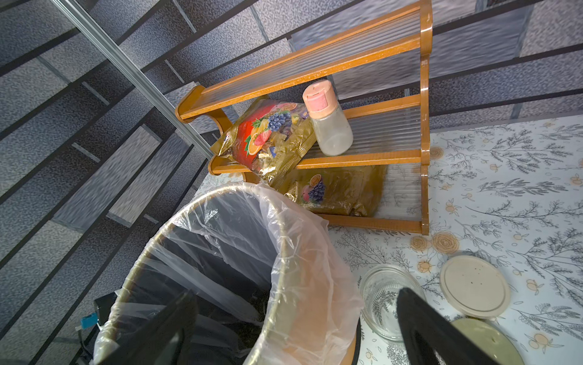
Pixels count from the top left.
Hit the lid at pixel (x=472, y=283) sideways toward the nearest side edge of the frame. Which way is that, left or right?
right
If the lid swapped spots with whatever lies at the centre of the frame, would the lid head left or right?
left
